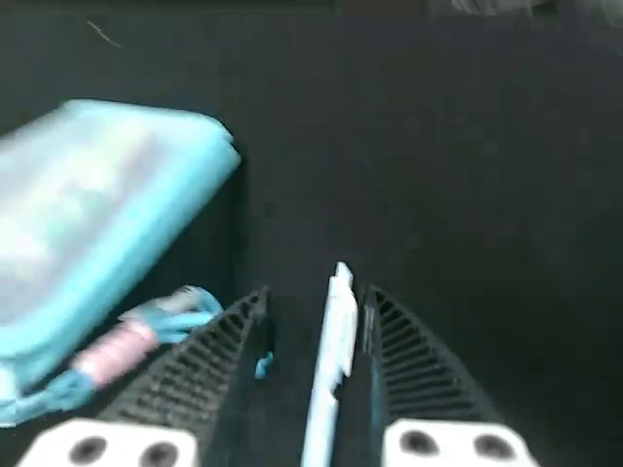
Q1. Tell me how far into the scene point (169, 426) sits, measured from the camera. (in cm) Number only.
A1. 7.8

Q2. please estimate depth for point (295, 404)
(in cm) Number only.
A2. 23.3

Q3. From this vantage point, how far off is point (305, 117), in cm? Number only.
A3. 32.1

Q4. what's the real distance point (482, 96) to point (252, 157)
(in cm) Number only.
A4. 17.2

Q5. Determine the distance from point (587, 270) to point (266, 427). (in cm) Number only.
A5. 20.0

